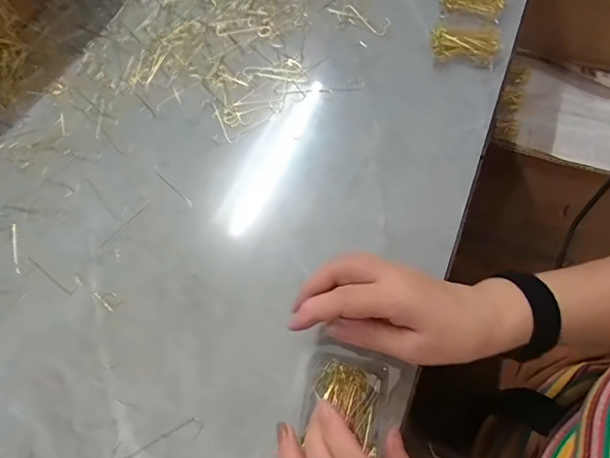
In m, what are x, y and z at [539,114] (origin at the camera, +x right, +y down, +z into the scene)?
(0.389, -0.189, 0.685)

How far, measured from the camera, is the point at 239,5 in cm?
54.9

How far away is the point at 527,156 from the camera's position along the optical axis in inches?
19.79

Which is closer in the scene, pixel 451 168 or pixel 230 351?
pixel 230 351

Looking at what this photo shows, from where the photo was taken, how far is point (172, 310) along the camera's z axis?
37.2 cm

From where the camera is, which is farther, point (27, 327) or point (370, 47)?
point (370, 47)

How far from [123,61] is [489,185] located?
0.486m

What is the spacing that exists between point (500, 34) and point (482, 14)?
54 millimetres

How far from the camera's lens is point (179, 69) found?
0.503 m

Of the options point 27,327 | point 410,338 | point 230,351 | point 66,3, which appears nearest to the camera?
point 410,338

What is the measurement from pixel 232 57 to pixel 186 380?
35.4cm

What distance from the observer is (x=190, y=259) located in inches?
15.46

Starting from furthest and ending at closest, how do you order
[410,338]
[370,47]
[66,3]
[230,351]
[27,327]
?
[66,3], [370,47], [27,327], [230,351], [410,338]

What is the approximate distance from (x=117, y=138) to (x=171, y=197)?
0.320ft

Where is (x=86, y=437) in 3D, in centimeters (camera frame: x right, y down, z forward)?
(-15.7, 15.2, 34.0)

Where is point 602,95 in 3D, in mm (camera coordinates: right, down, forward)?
(514, -231, 703)

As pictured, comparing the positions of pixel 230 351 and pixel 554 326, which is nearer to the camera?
pixel 554 326

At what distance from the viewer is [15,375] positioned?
36.7 centimetres

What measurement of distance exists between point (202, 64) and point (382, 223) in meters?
0.285

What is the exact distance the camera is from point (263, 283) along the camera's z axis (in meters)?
0.370

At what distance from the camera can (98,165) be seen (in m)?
0.450

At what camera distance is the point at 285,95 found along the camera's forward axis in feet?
1.547

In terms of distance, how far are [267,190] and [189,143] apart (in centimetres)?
10.4
